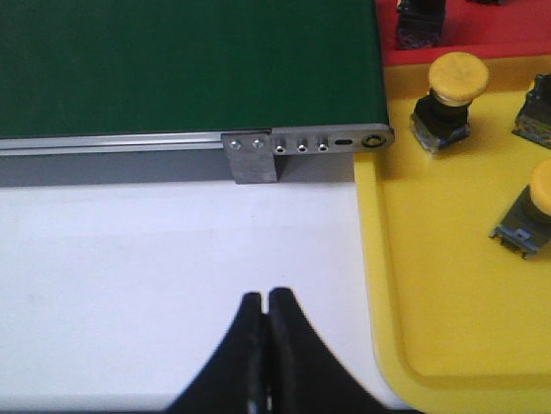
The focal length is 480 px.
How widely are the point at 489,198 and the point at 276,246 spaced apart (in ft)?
0.52

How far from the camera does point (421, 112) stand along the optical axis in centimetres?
35.9

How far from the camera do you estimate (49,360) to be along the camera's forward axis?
33.7 cm

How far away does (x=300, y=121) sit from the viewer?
0.32 m

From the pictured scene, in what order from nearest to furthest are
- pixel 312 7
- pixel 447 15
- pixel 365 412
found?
pixel 365 412 < pixel 312 7 < pixel 447 15

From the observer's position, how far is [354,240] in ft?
1.17

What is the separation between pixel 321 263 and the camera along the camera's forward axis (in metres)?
0.35

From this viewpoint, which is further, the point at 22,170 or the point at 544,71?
the point at 22,170

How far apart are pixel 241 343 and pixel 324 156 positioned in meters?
0.31

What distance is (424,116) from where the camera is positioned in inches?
14.02

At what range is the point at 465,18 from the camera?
432mm

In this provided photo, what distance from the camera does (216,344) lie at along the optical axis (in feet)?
1.09

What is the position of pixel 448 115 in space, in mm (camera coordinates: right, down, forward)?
(119, -63, 333)

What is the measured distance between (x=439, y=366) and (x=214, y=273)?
0.16 meters

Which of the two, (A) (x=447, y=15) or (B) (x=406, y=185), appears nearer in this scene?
(B) (x=406, y=185)

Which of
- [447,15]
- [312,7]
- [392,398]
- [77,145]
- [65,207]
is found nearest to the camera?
[392,398]

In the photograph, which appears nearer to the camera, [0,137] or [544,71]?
[0,137]

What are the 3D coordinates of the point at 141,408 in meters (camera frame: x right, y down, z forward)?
(-0.087, 0.131, 0.319)

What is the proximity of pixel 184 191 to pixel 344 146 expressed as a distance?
0.14 meters

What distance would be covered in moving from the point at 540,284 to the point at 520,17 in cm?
24.2

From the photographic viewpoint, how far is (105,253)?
1.213 ft

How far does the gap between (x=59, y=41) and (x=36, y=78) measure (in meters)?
0.04

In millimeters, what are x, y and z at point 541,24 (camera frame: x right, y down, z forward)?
(230, -158, 422)
